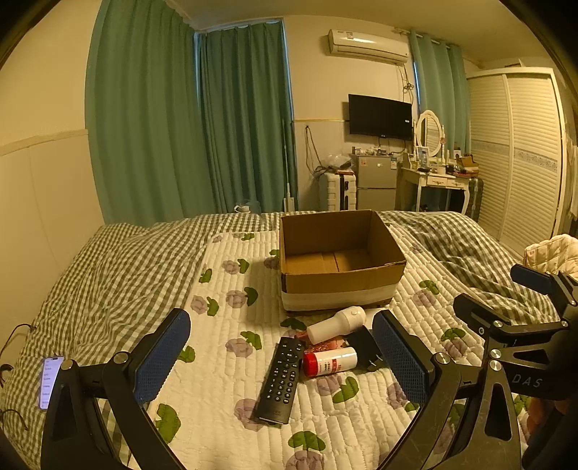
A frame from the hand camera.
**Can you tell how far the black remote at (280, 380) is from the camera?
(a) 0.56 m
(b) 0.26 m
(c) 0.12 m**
b

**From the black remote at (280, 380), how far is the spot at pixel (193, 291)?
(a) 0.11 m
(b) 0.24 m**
b

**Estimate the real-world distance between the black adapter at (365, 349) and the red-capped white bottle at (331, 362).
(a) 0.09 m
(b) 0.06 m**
b

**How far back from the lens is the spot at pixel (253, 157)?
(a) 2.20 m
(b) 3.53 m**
a

